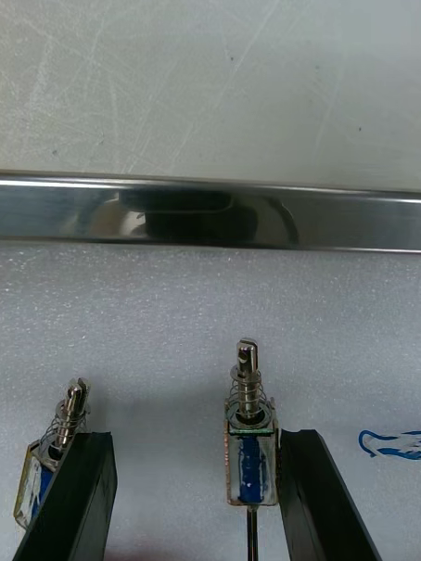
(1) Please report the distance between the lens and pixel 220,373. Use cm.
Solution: 11.4 centimeters
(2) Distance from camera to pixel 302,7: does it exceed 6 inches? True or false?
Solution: false
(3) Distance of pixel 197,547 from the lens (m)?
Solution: 0.143 meters
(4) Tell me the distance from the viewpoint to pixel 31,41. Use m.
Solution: 0.081 meters
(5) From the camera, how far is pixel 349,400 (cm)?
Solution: 12.3 centimeters
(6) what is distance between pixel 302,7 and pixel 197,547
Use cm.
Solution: 18.0 centimeters
